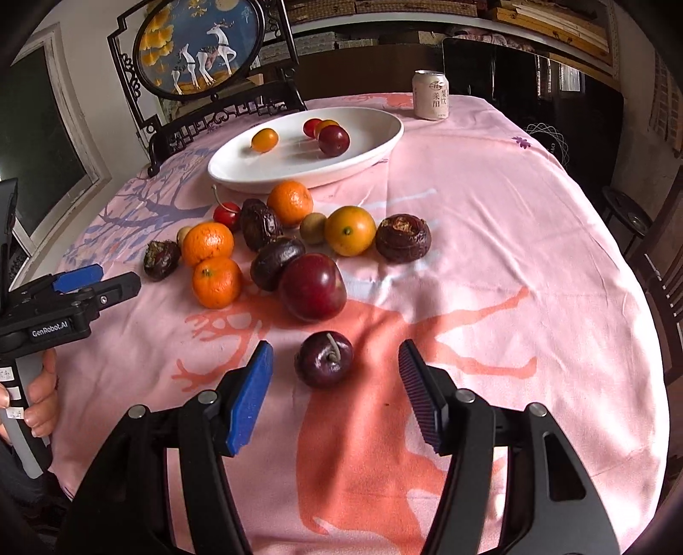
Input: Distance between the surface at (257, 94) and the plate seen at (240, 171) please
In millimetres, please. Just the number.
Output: 312
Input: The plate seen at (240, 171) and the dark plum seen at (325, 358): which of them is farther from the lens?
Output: plate
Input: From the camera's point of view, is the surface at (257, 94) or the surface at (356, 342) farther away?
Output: surface at (257, 94)
